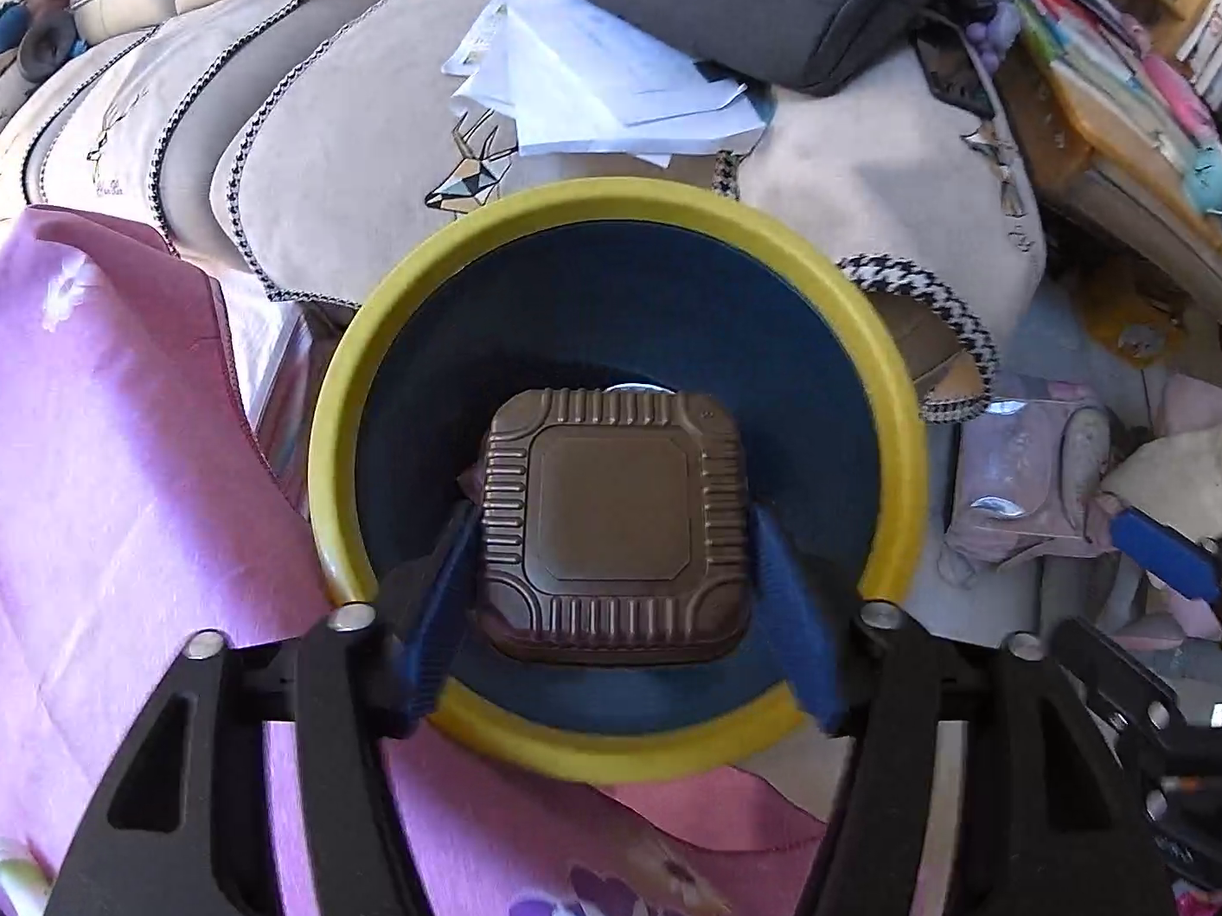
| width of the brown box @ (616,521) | 0.06 m |
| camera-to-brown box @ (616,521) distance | 0.11 m |
